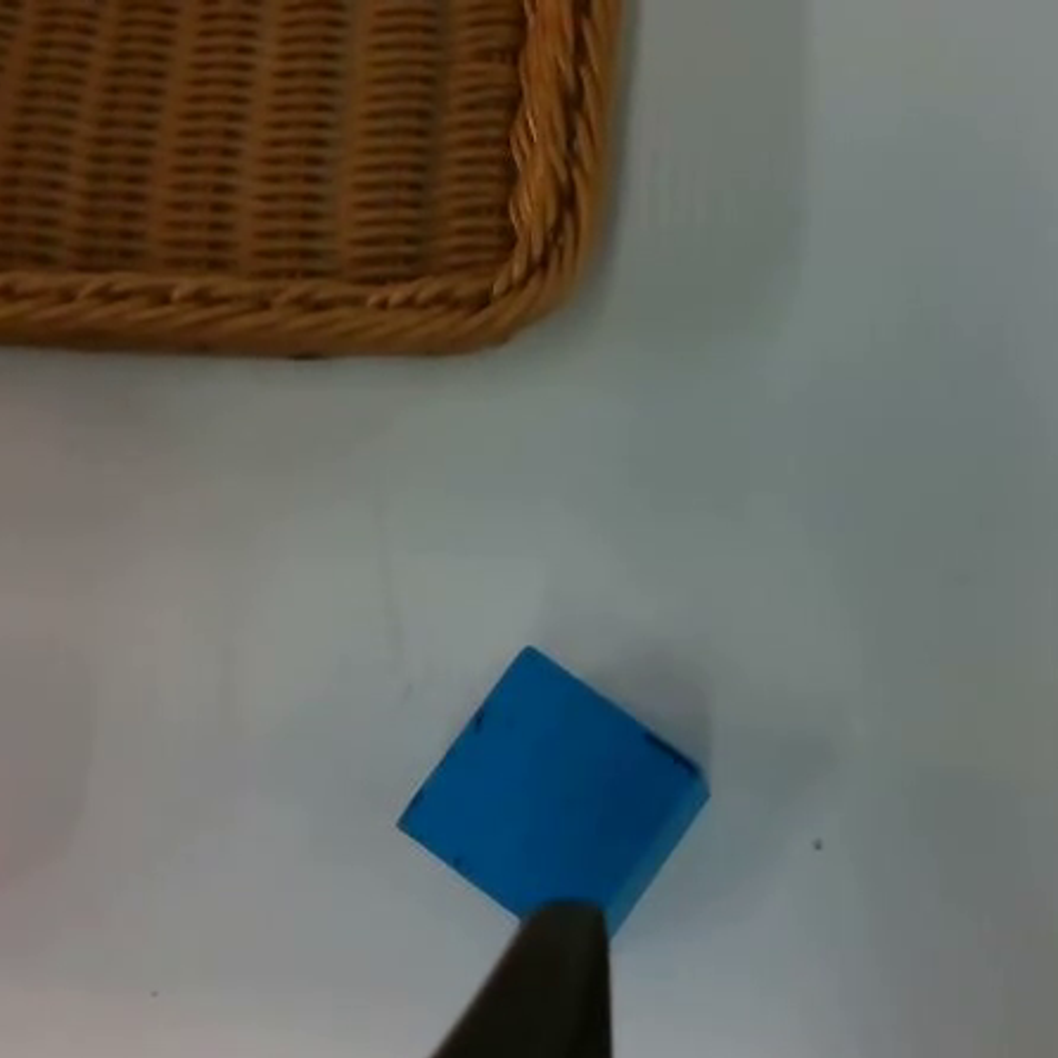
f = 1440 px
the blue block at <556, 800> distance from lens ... 32 cm.
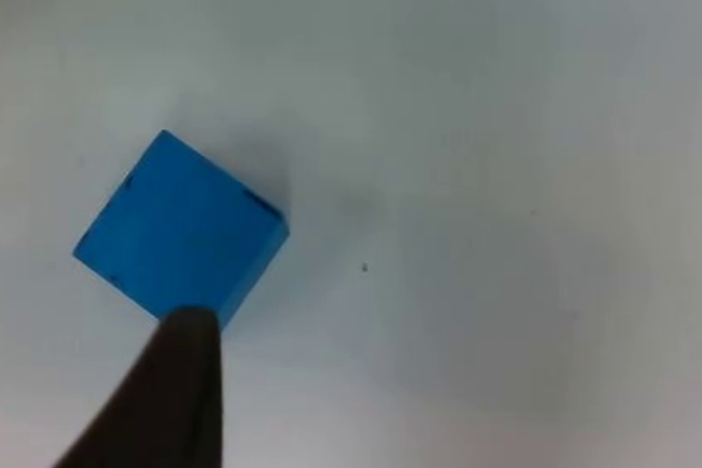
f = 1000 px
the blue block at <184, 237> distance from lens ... 32 cm.
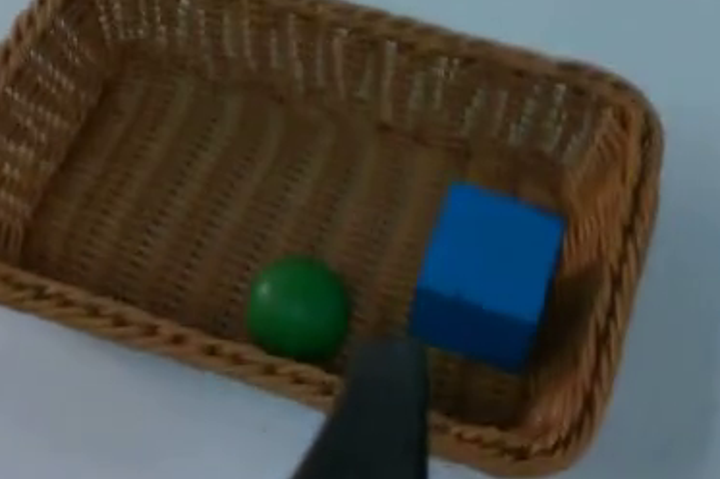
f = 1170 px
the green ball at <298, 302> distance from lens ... 47 cm.
